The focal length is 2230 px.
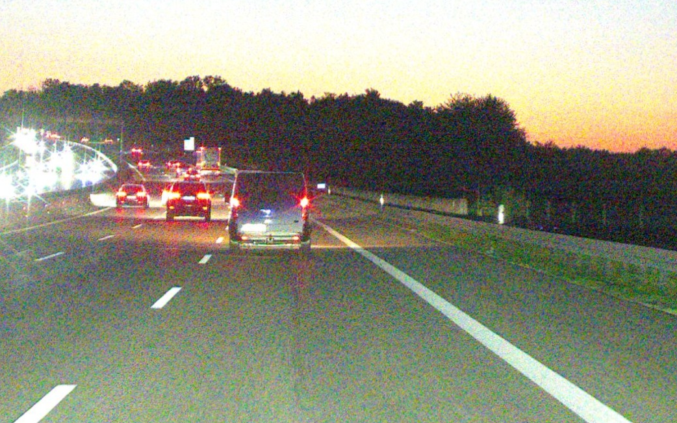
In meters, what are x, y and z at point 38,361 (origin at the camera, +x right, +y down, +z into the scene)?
(-2.64, 1.32, 19.59)

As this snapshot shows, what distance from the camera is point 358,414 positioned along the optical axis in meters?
15.4

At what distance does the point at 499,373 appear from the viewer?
19135 millimetres

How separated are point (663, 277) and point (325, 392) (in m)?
20.4

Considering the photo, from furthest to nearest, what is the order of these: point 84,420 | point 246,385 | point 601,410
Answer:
point 246,385 → point 601,410 → point 84,420

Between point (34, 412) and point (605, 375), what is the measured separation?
5.77 metres

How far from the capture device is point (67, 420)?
1473 cm

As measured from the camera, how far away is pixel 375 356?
68.4 ft

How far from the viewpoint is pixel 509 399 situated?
664 inches

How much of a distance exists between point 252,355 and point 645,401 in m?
5.26

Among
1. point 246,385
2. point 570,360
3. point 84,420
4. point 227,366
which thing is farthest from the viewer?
point 570,360

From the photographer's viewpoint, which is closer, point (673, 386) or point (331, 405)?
point (331, 405)

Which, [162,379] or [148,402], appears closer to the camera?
[148,402]

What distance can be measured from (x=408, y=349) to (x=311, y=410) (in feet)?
20.9

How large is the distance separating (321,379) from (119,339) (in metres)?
4.97

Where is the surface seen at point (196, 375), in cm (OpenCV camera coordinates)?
(-118, 135, 1845)

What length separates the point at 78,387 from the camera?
56.4ft

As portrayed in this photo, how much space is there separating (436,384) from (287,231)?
33.5 m

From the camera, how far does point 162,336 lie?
23.2 m

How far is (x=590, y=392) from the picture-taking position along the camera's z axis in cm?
1756

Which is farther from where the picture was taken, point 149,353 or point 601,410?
point 149,353

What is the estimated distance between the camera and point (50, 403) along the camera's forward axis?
15.9 meters

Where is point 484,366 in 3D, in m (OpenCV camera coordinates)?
(1.32, 1.38, 20.08)
